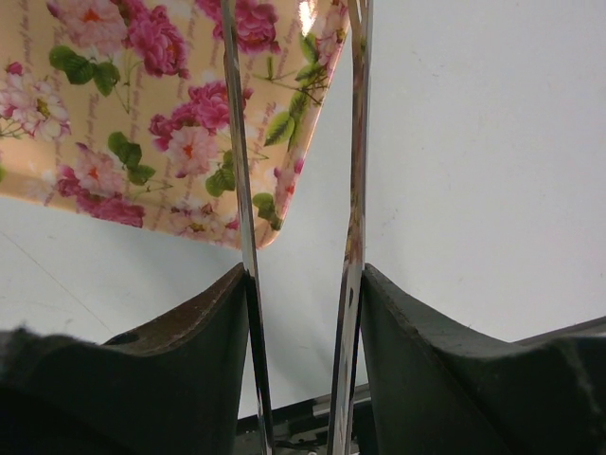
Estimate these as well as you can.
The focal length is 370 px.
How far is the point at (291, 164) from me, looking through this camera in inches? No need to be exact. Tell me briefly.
9 inches from the camera.
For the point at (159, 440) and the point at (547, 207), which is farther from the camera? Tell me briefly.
The farther one is the point at (547, 207).
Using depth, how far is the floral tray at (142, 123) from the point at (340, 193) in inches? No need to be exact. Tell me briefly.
~5 inches
